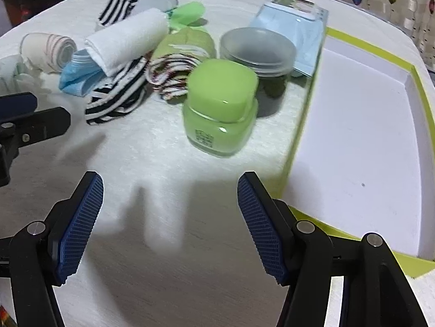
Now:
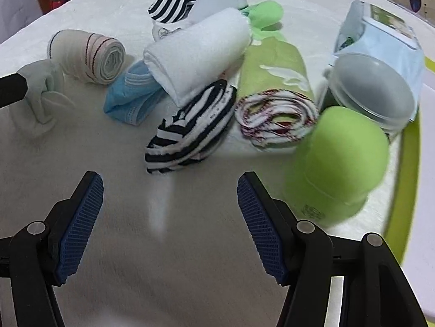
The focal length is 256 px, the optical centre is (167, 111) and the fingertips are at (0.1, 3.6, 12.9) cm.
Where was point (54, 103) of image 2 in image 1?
[22, 81]
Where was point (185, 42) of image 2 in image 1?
[113, 31]
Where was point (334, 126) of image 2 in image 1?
[204, 69]
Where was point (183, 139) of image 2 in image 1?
[108, 95]
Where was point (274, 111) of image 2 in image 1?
[172, 69]
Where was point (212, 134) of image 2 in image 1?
[130, 91]
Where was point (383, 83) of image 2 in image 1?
[267, 44]
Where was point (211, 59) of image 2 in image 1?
[133, 43]
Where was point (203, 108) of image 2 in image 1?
[124, 75]
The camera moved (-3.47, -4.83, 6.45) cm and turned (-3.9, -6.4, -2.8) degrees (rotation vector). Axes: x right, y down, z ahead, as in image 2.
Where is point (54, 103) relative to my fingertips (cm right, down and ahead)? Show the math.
Match in image 1: (22, 81)
Lens distortion: too large to triangulate
Depth ≈ 18.7 cm
Right of the camera ≈ -8.9 cm
Down from the camera ≈ -0.6 cm
From the fingertips = (right, down, depth) - fingertips = (-8.9, -0.6, 18.7) - (0.1, 3.6, 12.9) = (-9.0, -4.2, 5.8) cm
Would the fingertips close on that exact spot? no
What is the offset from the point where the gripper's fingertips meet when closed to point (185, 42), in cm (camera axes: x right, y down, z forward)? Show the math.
Match in image 1: (113, 31)
Lens distortion: too large to triangulate
Depth ≈ 17.5 cm
Right of the camera = (x - centre x) · depth / focal length = (185 - 167) · 17.5 / 256 = 1.2 cm
Down from the camera = (y - centre y) · depth / focal length = (42 - 111) · 17.5 / 256 = -4.7 cm
From the fingertips = (right, down, depth) - fingertips = (1.2, -4.7, 17.5) - (0.1, 3.6, 12.9) = (1.1, -8.3, 4.6) cm
Would the fingertips close on that exact spot? no
